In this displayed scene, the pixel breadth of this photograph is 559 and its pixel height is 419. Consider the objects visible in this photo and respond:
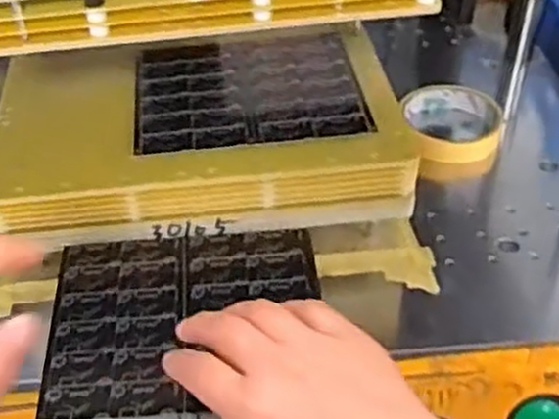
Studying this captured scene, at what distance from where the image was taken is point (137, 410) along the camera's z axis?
16.63 inches

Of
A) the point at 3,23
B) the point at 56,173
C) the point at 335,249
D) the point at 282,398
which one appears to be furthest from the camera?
the point at 335,249

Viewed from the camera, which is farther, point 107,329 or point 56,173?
point 56,173

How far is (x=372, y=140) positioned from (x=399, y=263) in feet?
0.303

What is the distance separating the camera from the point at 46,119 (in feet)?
1.824

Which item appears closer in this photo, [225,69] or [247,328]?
[247,328]

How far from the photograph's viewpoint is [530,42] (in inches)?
29.64

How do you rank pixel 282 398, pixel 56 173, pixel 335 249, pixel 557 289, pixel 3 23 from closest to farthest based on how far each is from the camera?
pixel 282 398, pixel 3 23, pixel 56 173, pixel 335 249, pixel 557 289

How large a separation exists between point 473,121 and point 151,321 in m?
0.364

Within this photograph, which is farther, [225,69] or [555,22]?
[555,22]

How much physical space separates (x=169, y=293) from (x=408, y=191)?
0.569 ft

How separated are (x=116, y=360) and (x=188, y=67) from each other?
24.9 centimetres

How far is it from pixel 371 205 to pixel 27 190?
0.763 ft

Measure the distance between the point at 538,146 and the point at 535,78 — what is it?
66 mm

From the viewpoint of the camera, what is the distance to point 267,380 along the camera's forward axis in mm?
350

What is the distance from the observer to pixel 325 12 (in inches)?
17.54

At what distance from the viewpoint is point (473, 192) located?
2.963 feet

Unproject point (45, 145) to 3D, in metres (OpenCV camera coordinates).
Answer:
(-0.165, -0.045, 0.533)

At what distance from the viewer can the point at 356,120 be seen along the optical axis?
1.781 feet

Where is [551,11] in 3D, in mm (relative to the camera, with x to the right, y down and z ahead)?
(254, -186, 762)

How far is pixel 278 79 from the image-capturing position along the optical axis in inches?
22.92

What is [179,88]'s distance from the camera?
573 millimetres

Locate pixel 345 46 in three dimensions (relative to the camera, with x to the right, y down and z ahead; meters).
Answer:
(0.050, -0.127, 0.617)
